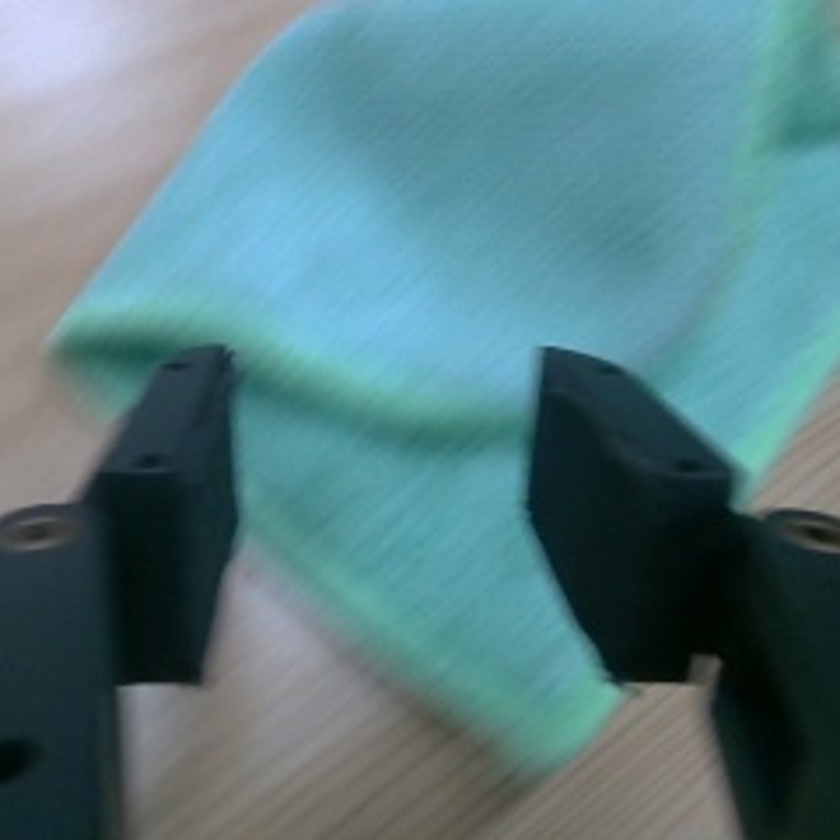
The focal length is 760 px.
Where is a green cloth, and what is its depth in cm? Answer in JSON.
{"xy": [488, 180], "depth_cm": 16.6}
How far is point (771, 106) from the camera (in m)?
0.179
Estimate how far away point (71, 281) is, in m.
0.153
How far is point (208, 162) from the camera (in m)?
0.165
